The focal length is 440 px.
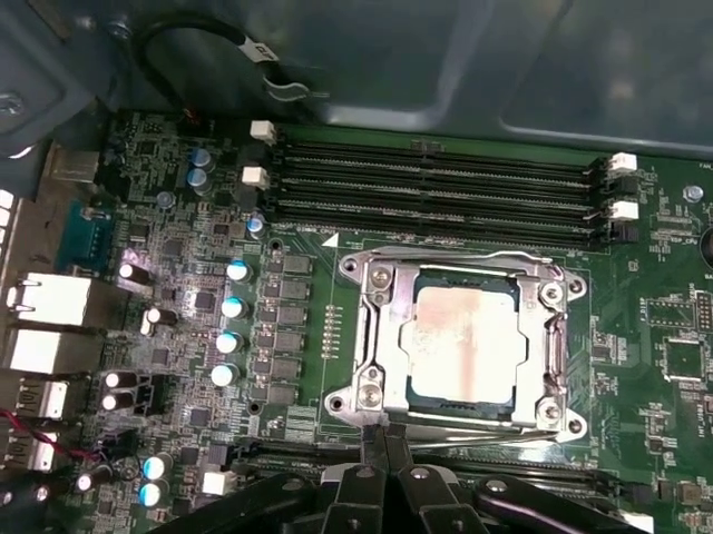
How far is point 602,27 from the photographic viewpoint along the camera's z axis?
0.438 feet

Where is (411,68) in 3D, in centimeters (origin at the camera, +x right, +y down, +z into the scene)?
(2.1, -7.6, 16.3)

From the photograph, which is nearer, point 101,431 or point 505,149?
point 101,431

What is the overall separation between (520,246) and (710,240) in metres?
0.082

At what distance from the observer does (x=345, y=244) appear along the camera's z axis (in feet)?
0.624

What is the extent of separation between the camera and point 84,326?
15.6cm

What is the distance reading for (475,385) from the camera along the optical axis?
171mm

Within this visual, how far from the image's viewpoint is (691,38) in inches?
5.29

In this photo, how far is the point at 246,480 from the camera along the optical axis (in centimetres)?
16.3

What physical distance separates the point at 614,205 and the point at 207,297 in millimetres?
171

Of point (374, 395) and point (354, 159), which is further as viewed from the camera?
point (354, 159)

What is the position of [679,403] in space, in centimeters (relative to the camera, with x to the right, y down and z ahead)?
(13.3, 5.3, 17.9)

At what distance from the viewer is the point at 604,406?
0.178m

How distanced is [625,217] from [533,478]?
10.9 centimetres

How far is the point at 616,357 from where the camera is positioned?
182 millimetres

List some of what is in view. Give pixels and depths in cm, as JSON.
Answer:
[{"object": "metal-framed socket", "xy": [374, 368], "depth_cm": 17.7}, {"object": "cpu", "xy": [462, 338], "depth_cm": 17.5}, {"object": "green motherboard", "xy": [166, 221], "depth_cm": 19.2}]

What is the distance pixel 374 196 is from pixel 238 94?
0.234ft
